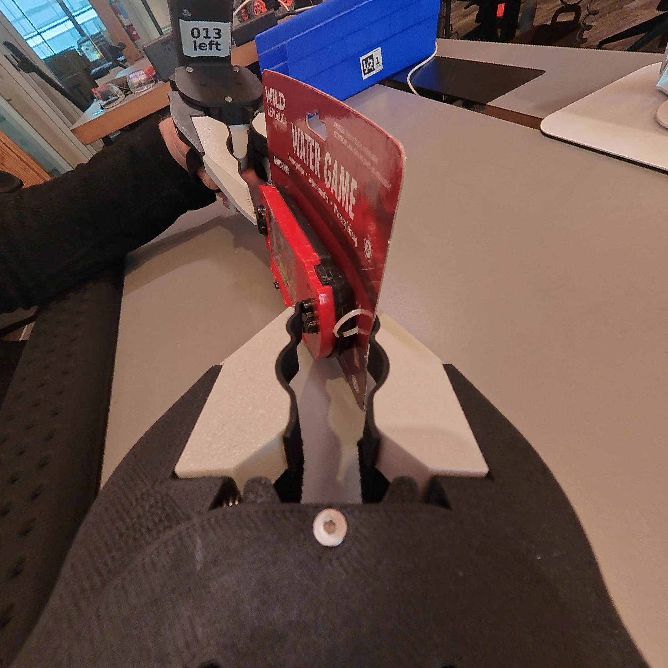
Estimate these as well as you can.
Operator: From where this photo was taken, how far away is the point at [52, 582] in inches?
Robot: Around 6.3 inches.
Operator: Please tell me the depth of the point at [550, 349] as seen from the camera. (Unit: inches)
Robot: Roughly 6.7 inches.
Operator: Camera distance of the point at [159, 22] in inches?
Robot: Estimated at 164.3 inches.
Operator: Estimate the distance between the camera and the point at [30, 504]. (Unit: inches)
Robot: I'd say 7.3 inches.
